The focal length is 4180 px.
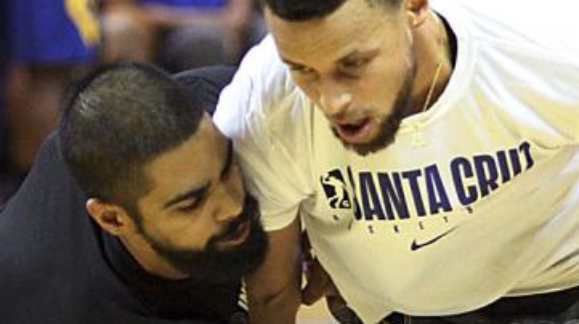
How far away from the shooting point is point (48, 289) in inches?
234

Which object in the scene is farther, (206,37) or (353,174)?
(206,37)

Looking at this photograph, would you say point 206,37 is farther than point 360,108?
Yes

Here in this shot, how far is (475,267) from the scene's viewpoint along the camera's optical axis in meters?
6.06

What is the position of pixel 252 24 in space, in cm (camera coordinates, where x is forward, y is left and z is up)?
(1861, 16, 61)

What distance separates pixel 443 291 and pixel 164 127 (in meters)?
0.65

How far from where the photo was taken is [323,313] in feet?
44.9

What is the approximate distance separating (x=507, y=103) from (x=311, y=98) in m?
0.33

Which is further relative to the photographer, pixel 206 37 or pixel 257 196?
pixel 206 37

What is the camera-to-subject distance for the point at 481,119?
579 centimetres

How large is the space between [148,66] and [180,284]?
321 millimetres

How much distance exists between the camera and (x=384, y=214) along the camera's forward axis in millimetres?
5924

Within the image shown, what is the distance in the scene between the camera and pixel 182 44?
17.9 metres

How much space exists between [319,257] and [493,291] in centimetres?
31

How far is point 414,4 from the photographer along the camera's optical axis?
18.6ft

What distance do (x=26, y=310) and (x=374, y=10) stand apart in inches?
31.3

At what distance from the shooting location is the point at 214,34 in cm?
1792

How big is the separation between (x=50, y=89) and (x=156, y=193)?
34.7ft

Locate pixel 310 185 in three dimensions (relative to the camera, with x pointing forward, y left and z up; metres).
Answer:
(5.97, -0.03, -0.03)

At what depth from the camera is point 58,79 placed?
1621cm

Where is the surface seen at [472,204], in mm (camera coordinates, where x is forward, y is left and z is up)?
(5905, -258, -60)
